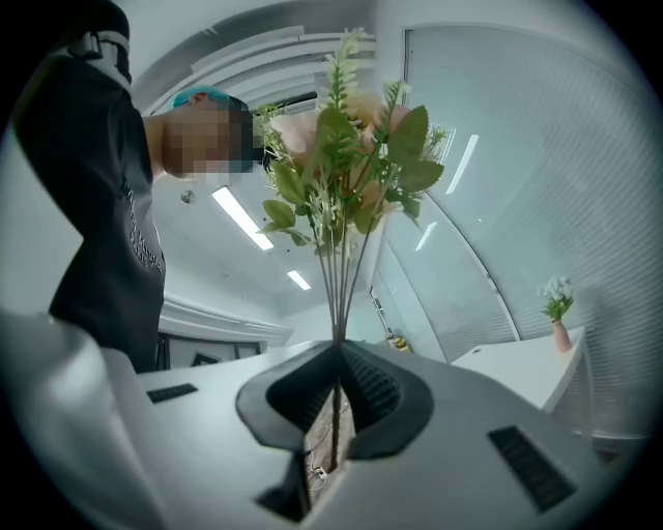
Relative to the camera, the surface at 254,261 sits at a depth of 10.4 feet.
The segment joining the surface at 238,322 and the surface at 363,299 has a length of 10.7 feet.
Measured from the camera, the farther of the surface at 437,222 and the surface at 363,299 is the surface at 363,299.
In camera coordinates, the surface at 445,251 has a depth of 3.2 feet.
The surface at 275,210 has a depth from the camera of 0.4 feet.
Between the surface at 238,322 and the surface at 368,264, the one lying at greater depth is the surface at 368,264.
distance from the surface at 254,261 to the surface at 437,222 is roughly 10.9 feet
